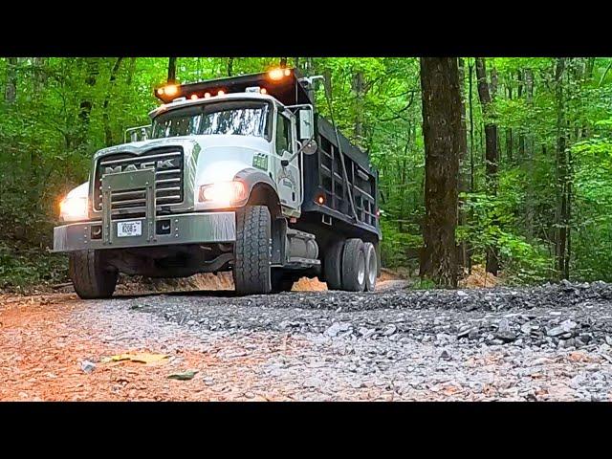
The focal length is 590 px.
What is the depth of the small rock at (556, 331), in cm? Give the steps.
Edge pixels: (546, 334), (564, 329)
Real size ≈ 8.1 cm
Size in pixels = sqrt((564 - 546)^2 + (334 - 329)^2) = 19 px
Depth = focal length * real size / size in pixels = 590 * 8.1 / 19 = 251.5 cm
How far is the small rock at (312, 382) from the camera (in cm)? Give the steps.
Edge pixels: (301, 382), (322, 382)
Real size ≈ 7.2 cm
Size in pixels = 322 - 301 = 21 px
Depth = focal length * real size / size in pixels = 590 * 7.2 / 21 = 202.3 cm
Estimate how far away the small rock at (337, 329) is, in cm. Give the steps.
Edge pixels: (324, 333), (350, 323)
Real size ≈ 14.6 cm
Size in pixels = sqrt((350 - 324)^2 + (333 - 323)^2) = 28 px
Depth = focal length * real size / size in pixels = 590 * 14.6 / 28 = 307.6 cm
